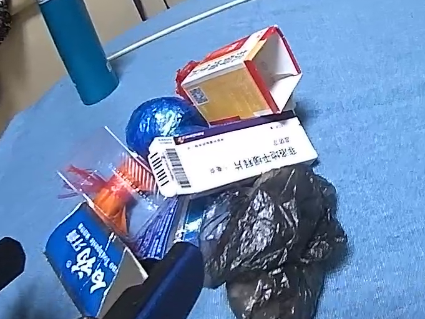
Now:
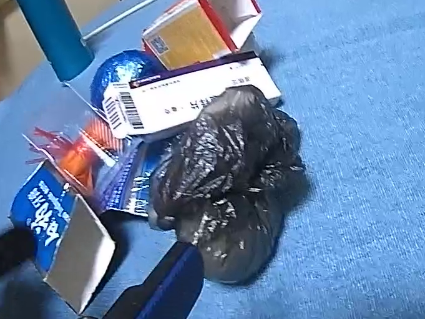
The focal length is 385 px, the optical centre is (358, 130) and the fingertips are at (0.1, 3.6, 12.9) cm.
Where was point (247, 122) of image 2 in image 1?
[300, 200]
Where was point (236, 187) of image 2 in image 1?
[290, 259]
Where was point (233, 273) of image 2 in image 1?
out of view
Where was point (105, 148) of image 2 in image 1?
[140, 189]
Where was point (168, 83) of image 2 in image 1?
[212, 141]
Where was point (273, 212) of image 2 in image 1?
[316, 276]
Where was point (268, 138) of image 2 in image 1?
[316, 214]
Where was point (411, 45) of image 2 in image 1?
out of view
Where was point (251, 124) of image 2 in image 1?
[303, 201]
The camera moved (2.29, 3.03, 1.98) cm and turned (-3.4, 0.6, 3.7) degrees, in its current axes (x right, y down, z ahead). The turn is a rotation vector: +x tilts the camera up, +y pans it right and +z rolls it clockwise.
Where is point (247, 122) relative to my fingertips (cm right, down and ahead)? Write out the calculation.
In image 1: (300, 200)
Lens distortion: small
Without the rotation = (300, 200) rotated by (3.4, -0.6, -3.7) degrees = (300, 180)
Shift in y = 180 - 122 = 58 px
Pixels from centre = 180 - 130 = 50 px
Depth = (focal length * move down - pixels from centre * move ahead) / shift = (385 * 3.03 - 50 * 1.98) / 58 = (1166.55 - 99) / 58 = 1067.55 / 58 = 18.4 cm
Right of the camera ~ -5.5 cm
Down from the camera ~ -0.4 cm
From the fingertips = (right, down, depth) - fingertips = (-5.5, -0.4, 18.4) - (0.1, 3.6, 12.9) = (-5.6, -4.0, 5.5) cm
Between the fingers? no
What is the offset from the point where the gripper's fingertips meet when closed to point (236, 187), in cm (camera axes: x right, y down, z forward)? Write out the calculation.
In image 1: (290, 259)
Lens distortion: small
Without the rotation = (290, 259) rotated by (3.4, -0.6, -3.7) degrees = (295, 238)
Shift in x = 295 - 236 = 59 px
Pixels from centre = 295 - 358 = -63 px
Depth = (focal length * move right - pixels from centre * move ahead) / shift = (385 * 2.29 - (-63) * 1.98) / 59 = (881.65 - (-124.74)) / 59 = 1006.39 / 59 = 17.1 cm
Right of the camera ~ -5.6 cm
Down from the camera ~ 2.6 cm
From the fingertips = (right, down, depth) - fingertips = (-5.6, 2.6, 17.1) - (0.1, 3.6, 12.9) = (-5.7, -1.0, 4.2) cm
Between the fingers? no
